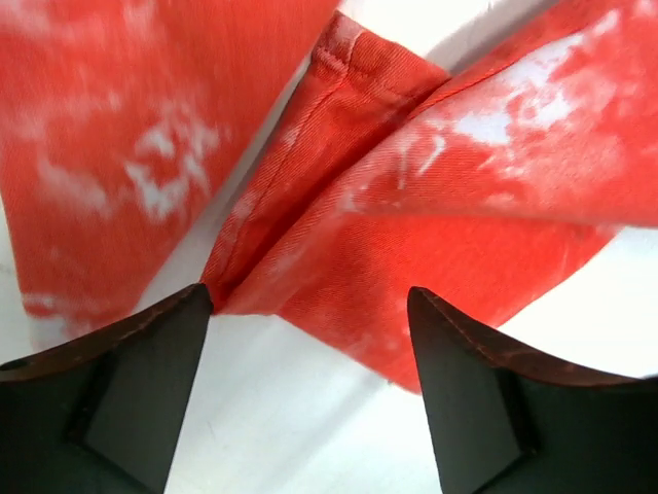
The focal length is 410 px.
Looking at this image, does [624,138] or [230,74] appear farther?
[624,138]

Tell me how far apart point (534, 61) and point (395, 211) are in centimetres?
7.8

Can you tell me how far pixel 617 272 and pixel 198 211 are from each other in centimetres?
24.4

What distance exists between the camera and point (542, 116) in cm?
16.3

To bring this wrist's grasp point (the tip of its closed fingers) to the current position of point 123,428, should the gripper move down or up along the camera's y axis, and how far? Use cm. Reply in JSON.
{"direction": "down", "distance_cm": 2.5}

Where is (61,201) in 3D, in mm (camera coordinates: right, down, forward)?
(-86, -14, 130)

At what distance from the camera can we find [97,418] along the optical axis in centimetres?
7.8

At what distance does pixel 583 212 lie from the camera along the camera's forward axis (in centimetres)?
18.5

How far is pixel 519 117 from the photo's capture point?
16.1 centimetres

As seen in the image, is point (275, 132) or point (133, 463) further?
point (275, 132)

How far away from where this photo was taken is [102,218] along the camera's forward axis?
0.445ft

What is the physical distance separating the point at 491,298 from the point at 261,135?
0.444ft

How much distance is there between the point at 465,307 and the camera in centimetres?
19.8

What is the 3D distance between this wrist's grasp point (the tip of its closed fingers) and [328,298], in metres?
0.034

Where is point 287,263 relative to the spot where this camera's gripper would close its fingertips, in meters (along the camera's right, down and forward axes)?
(-0.009, -0.009, 0.013)

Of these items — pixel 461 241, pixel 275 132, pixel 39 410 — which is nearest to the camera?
pixel 39 410

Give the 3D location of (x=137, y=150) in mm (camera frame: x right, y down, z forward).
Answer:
(-61, -31, 132)

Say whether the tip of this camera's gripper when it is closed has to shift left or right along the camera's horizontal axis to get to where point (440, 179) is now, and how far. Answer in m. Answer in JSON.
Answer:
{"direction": "right", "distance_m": 0.051}

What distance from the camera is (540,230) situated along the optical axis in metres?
0.193

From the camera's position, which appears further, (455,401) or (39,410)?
(455,401)

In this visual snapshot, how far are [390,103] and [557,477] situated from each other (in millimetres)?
132

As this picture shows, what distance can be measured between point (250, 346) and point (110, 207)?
104mm

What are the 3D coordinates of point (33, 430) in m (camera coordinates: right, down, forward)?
(-0.045, 0.029, 0.062)

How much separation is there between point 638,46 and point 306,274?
0.163m

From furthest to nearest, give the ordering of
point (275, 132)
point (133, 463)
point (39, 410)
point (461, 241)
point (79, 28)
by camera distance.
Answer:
point (461, 241)
point (275, 132)
point (79, 28)
point (133, 463)
point (39, 410)

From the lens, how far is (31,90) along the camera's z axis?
122 millimetres

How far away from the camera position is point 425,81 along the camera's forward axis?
156 millimetres
